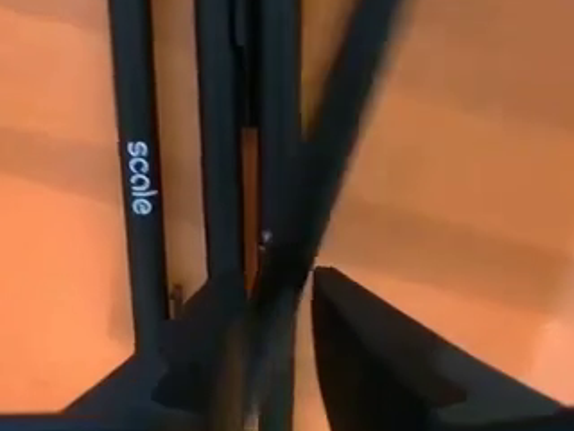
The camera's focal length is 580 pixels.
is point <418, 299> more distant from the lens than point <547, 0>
yep
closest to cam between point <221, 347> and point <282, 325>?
point <221, 347>
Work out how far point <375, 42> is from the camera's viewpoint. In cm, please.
12.9
